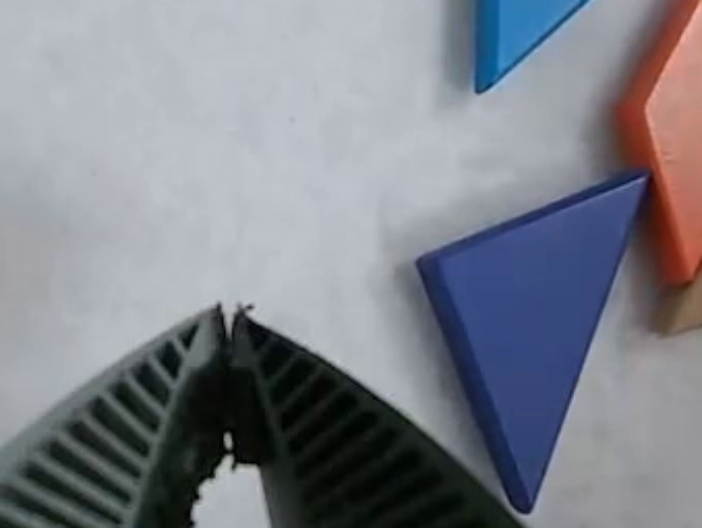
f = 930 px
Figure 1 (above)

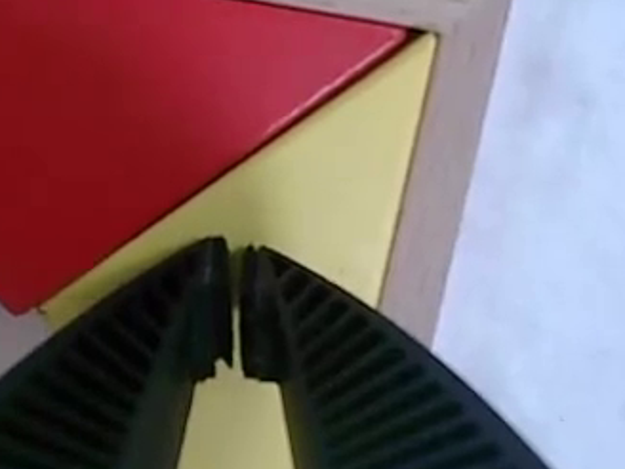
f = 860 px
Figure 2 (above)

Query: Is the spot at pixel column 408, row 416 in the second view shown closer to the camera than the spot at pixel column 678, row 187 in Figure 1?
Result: Yes.
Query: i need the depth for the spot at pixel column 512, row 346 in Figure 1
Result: 16.6 centimeters.
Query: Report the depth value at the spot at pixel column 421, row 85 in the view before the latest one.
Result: 17.4 centimeters.
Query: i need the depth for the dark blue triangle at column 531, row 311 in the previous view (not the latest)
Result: 16.8 centimeters.
